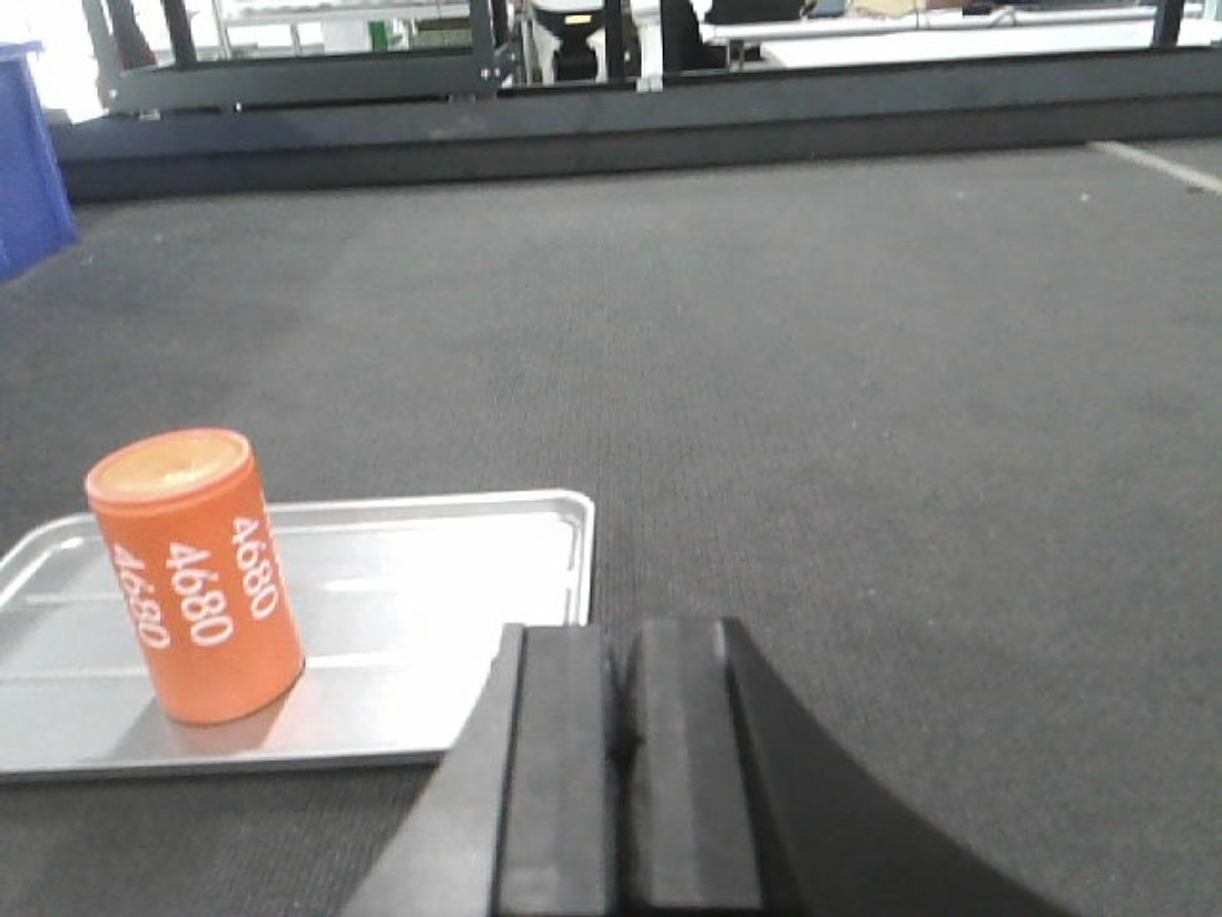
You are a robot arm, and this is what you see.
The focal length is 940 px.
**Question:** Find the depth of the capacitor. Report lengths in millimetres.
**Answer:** 277 millimetres

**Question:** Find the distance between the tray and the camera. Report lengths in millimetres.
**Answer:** 351 millimetres

